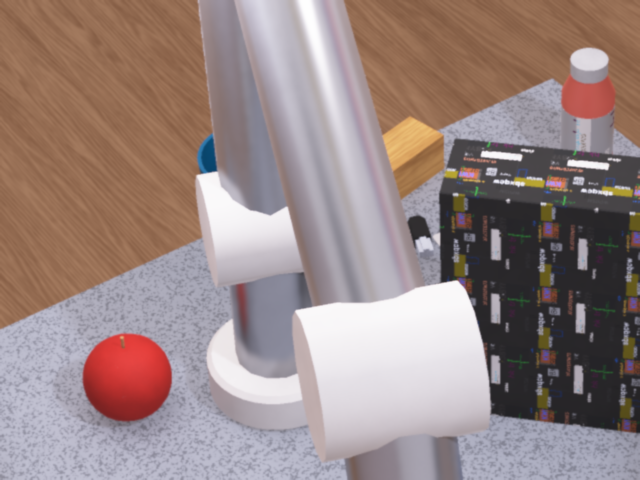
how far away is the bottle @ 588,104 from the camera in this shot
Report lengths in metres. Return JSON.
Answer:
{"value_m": 1.9}
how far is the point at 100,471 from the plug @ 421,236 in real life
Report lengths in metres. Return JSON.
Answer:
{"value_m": 0.3}
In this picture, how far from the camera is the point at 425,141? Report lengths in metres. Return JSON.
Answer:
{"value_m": 2.0}
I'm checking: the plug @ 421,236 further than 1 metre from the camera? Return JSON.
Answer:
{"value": true}
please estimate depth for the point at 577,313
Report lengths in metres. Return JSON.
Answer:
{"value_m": 1.7}
